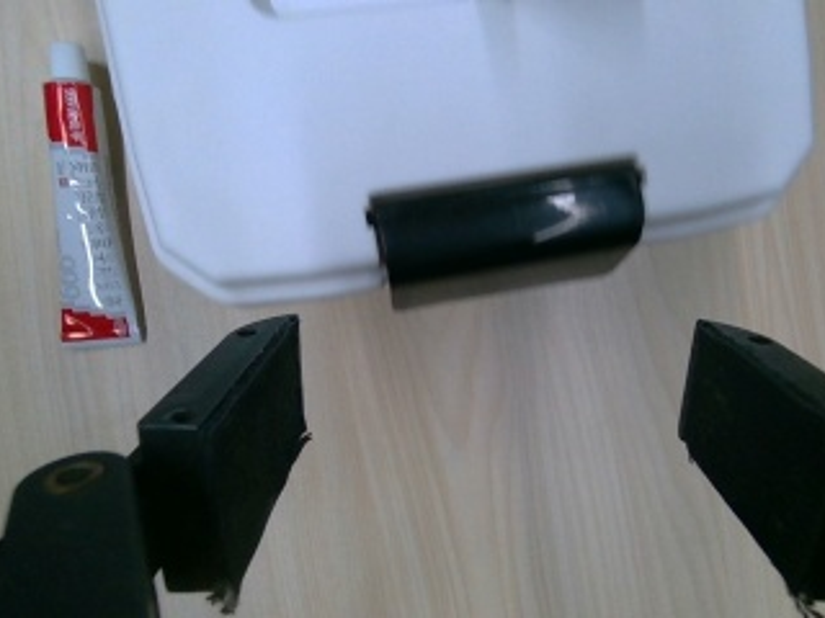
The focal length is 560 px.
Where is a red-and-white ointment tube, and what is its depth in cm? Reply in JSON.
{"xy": [94, 284], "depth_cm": 25.3}
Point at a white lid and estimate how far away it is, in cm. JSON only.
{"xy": [68, 55], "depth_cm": 24.2}
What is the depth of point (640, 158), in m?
0.142
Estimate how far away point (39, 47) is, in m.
0.256
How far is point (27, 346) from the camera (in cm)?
26.1
